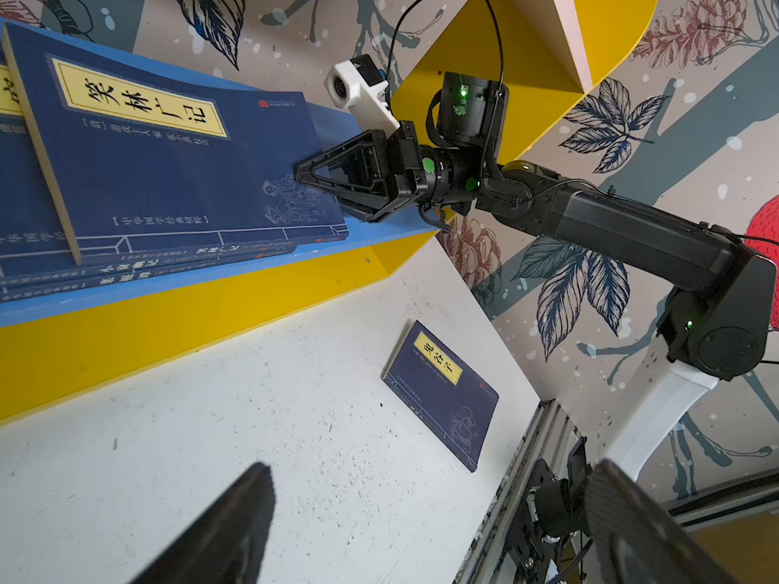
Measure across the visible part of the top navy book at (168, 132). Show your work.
Physical size ≈ 21.3 cm
Edges: (34, 145), (310, 119)
Size in pixels = √((310 − 34)² + (145 − 119)²) = 277 px
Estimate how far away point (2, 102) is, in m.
0.185
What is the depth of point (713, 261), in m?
0.350
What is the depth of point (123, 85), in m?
0.233
